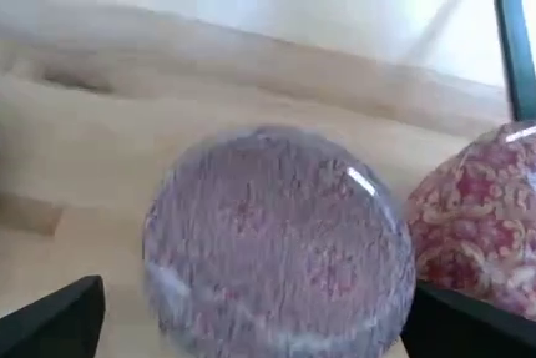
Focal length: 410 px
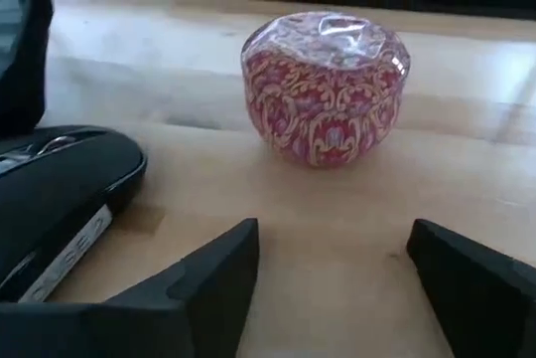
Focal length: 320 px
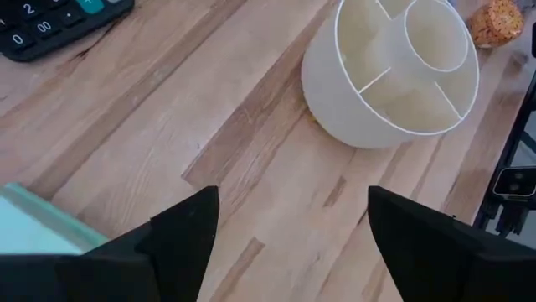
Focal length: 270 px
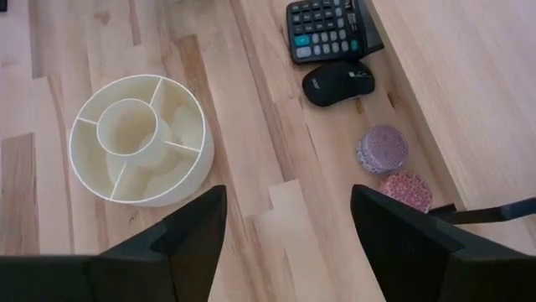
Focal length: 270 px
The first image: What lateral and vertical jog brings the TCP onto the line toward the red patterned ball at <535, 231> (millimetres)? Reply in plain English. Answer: Approximately 61 millimetres to the right and 23 millimetres up.
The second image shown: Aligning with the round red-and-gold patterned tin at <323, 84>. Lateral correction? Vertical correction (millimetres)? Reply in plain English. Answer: Translate 6 millimetres to the left and 48 millimetres up.
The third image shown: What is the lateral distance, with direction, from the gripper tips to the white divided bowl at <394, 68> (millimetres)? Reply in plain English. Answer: Best guess: 92 millimetres to the right.
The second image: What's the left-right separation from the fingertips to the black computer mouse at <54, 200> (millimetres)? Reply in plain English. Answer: Should be 87 millimetres to the left.
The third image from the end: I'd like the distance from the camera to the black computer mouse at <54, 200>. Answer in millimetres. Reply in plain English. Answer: 95 millimetres or so.
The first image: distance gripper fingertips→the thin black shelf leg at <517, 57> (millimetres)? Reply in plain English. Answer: That's about 171 millimetres.
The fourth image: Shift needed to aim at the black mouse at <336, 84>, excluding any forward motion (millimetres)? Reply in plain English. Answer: Just 92 millimetres to the right and 8 millimetres up.
